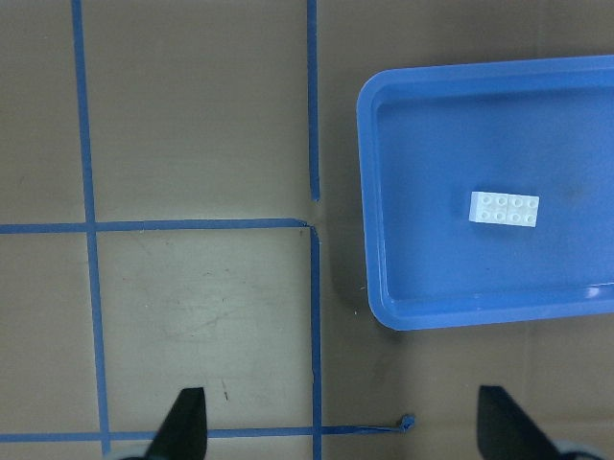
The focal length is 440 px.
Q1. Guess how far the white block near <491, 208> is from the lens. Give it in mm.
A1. 464 millimetres.

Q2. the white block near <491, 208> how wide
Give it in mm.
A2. 31 millimetres.

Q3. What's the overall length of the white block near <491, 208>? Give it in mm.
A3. 68 millimetres.

